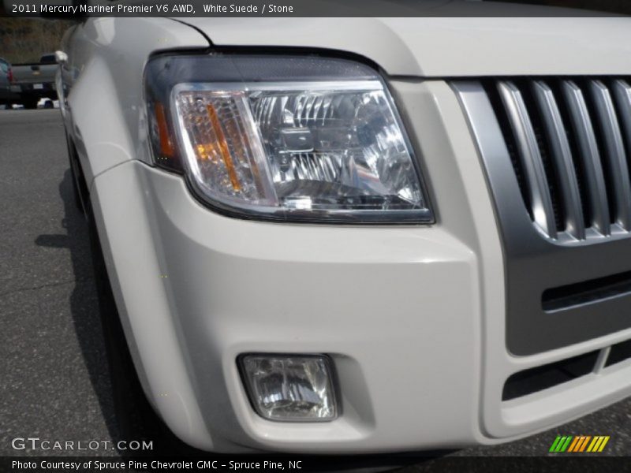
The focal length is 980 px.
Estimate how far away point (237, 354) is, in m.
1.32
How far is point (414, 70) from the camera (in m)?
1.35
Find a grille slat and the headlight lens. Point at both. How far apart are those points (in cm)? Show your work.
Grille slat: at (529, 157), depth ≈ 138.5 cm
Headlight lens: at (287, 139), depth ≈ 136.7 cm
Offset in the image plane ≈ 34.4 cm
Depth offset = 138.5 − 136.7 = 1.8 cm
Straight-line distance = √(offset in the image plane² + depth offset²) = √(34.4² + 1.8²) = 34.4 cm
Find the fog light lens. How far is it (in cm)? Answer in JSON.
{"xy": [290, 387], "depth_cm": 136.7}
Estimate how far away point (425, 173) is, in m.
1.36
